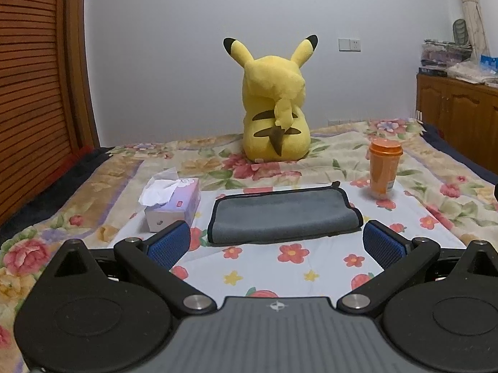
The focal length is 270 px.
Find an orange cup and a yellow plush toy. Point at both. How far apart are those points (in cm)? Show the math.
Orange cup: pixel (385, 151), depth ≈ 57.5 cm
Yellow plush toy: pixel (276, 133), depth ≈ 85.1 cm
Offset across the image ≈ 25.6 cm
Depth offset = 85.1 - 57.5 = 27.6 cm
Straight-line distance = sqrt(offset across the image^2 + depth offset^2) = sqrt(25.6^2 + 27.6^2) = 37.6 cm
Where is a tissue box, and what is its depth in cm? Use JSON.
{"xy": [182, 204], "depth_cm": 51.9}
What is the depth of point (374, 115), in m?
2.00
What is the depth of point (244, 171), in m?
0.84
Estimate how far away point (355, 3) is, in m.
1.67
